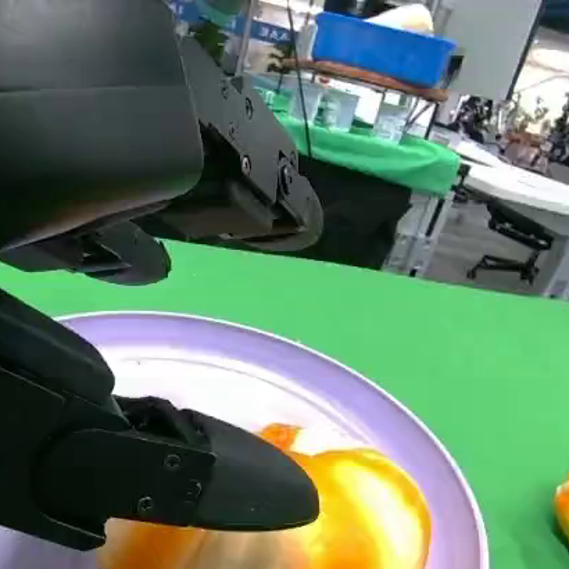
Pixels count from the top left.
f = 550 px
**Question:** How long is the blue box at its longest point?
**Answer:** 23 centimeters

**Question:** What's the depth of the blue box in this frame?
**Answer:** 92 centimeters

